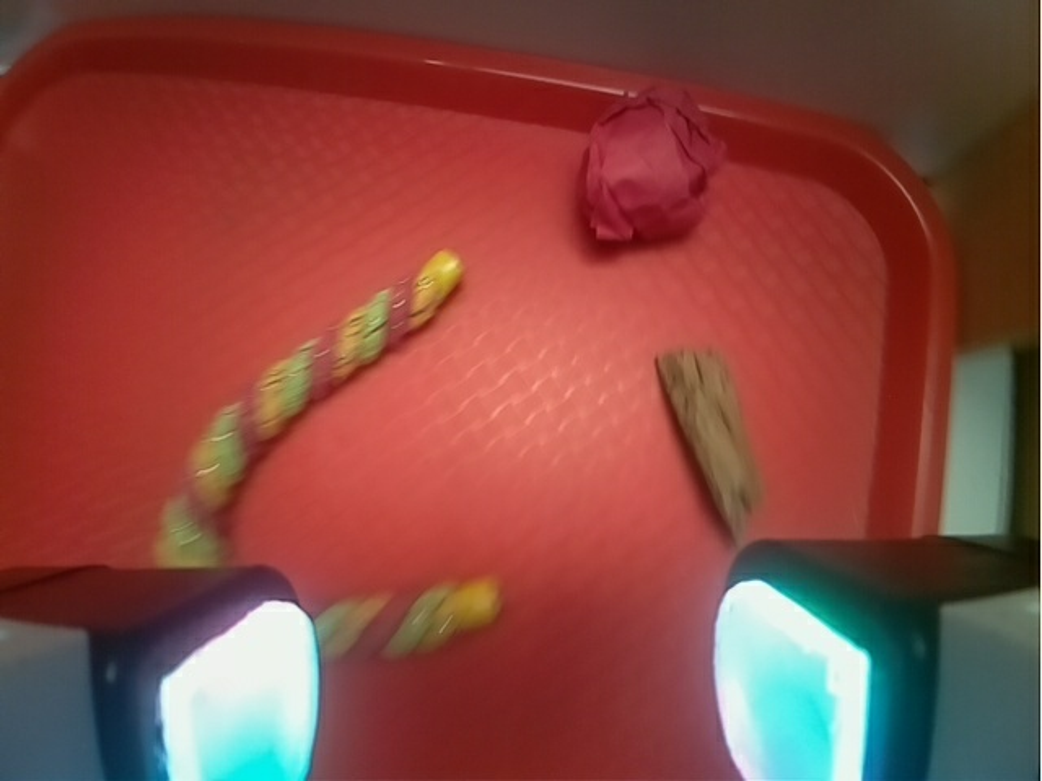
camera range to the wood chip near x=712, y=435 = 17.6 cm
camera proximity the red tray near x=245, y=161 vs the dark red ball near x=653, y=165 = The dark red ball
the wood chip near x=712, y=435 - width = 2.0 cm
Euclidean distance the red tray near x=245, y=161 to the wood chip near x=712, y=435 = 20.1 cm
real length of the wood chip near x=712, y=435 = 6.1 cm
